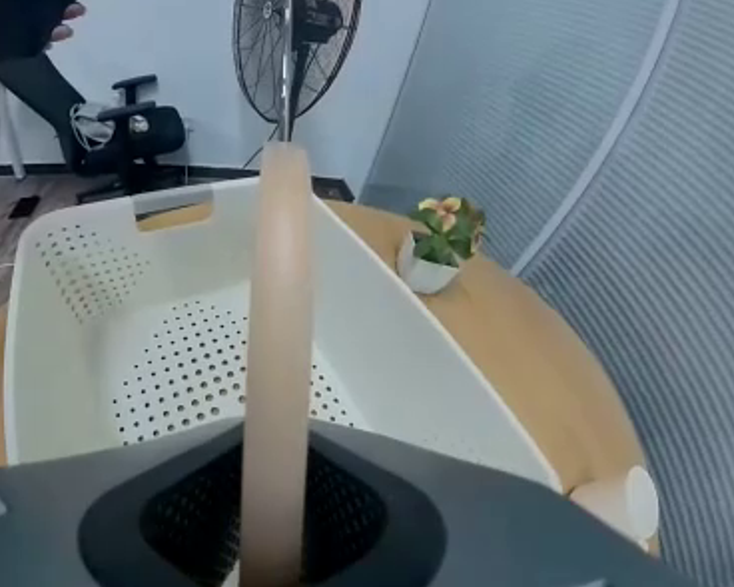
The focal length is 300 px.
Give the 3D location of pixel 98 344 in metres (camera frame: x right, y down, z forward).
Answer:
(-0.249, 0.054, 0.211)

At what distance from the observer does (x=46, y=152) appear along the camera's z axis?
1.00 meters

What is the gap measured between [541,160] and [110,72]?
1.89 meters

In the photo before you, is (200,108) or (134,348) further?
(200,108)

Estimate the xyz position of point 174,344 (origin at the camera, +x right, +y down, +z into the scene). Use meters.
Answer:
(-0.185, 0.054, 0.254)

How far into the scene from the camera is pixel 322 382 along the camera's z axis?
301 mm

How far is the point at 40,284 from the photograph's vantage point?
129 mm

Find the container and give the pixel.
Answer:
(94, 266)

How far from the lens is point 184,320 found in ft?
0.90

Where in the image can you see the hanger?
[280, 348]

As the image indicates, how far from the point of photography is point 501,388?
15.92 inches

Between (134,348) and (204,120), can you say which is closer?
(134,348)

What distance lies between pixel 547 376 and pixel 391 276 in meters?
0.38

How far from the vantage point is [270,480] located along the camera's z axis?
0.06m

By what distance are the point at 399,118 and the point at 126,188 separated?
1405 millimetres

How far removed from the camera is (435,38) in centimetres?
107.6

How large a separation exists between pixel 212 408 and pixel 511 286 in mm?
559

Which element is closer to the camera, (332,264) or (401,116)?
(332,264)

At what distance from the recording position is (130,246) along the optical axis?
20.1 centimetres
